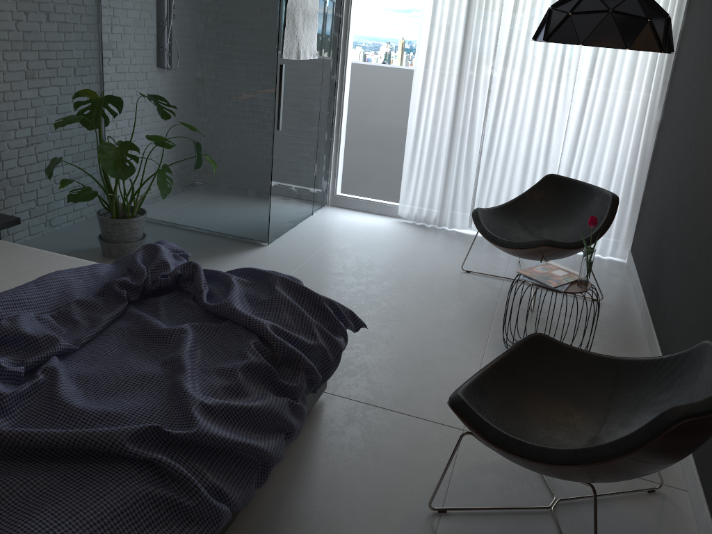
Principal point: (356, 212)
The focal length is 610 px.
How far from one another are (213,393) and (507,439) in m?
0.87

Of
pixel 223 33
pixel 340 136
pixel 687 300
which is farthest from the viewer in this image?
pixel 340 136

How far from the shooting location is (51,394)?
5.50ft

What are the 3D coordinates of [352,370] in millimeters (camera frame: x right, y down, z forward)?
(-15, 754, 2918)

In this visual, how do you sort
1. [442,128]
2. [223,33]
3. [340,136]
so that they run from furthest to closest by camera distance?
1. [340,136]
2. [442,128]
3. [223,33]

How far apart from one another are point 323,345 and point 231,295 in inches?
14.3

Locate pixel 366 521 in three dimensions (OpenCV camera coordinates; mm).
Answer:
(36, 1029, 2040)

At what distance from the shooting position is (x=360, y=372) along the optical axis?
2913 mm

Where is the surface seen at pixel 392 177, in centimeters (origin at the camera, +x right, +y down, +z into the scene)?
(32, -30, 531)

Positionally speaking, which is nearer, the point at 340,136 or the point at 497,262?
the point at 497,262

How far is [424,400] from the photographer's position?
2.74 m

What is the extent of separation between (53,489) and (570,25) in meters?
2.43

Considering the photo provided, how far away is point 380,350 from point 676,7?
3.17 m

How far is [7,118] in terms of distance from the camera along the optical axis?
3.79 meters

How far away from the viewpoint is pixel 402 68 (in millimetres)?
5041

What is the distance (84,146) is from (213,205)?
1.03 m

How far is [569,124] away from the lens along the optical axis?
462 centimetres

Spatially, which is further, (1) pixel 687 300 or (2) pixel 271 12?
(2) pixel 271 12

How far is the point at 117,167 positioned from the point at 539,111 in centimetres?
306

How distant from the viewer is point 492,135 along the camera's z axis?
4777 millimetres

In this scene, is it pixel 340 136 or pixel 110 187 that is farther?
pixel 340 136

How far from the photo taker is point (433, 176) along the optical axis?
507cm

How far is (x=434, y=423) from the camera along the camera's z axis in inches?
102
